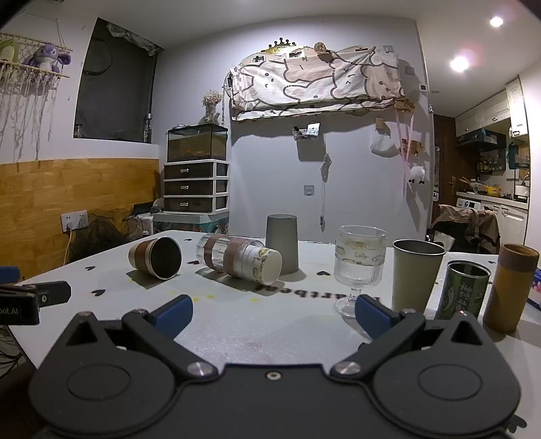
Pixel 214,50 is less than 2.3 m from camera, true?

yes

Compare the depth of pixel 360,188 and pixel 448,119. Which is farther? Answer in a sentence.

Ranking pixel 360,188 and pixel 448,119 by depth, the farther comes out as pixel 448,119.

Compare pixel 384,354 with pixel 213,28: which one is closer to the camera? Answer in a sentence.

Between pixel 384,354 and pixel 213,28, the lens is nearest to pixel 384,354.

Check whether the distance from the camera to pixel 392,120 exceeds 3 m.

no

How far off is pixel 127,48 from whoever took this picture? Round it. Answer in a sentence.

Judging by eye, pixel 127,48 is 1.09 m from the camera.

